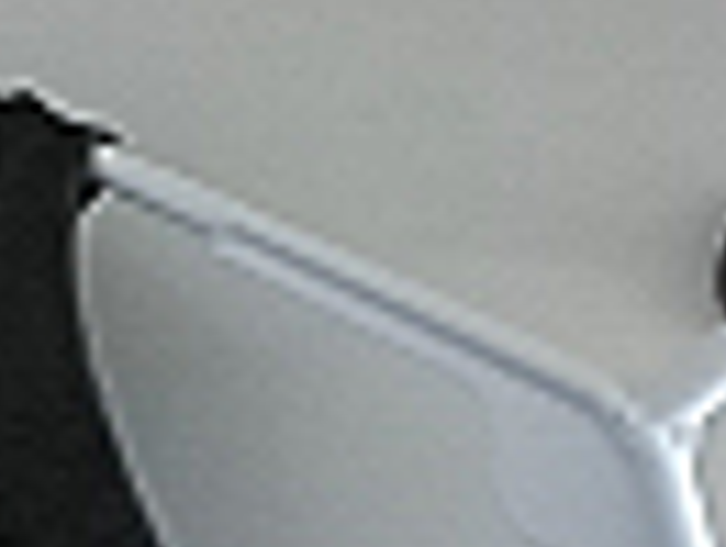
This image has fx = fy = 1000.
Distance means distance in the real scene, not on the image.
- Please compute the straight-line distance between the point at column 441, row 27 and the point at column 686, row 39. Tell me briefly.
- About 6.4 centimeters.
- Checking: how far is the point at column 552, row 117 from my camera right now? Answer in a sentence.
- I'd say 24.5 centimeters.
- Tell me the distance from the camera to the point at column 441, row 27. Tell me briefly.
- Estimated at 26.6 centimeters.
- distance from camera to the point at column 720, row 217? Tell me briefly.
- About 23.1 centimeters from the camera.
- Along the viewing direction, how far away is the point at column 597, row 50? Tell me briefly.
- 24.9 centimeters or so.
